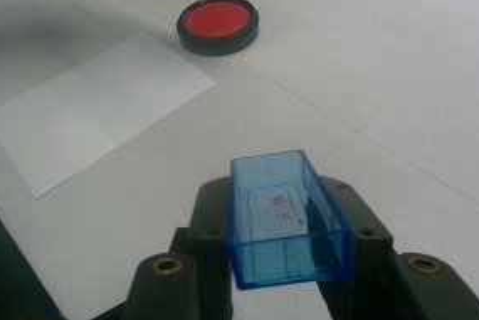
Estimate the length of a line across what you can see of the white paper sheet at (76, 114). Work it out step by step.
Actual size ≈ 14.6 cm
Opposite edges: (11, 157), (174, 52)
Size in the image = √((174 - 11)² + (157 - 52)²) = 194 px
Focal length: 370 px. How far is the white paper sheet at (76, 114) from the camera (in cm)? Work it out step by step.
Depth = focal length × actual size / size in the image = 370 × 14.6 / 194 = 27.8 cm
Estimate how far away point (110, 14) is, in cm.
34.4
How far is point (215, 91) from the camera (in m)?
0.271
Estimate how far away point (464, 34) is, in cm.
28.7
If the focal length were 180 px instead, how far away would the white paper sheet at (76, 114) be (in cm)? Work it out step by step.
Depth = focal length × actual size / size in the image = 180 × 14.6 / 194 = 13.5 cm
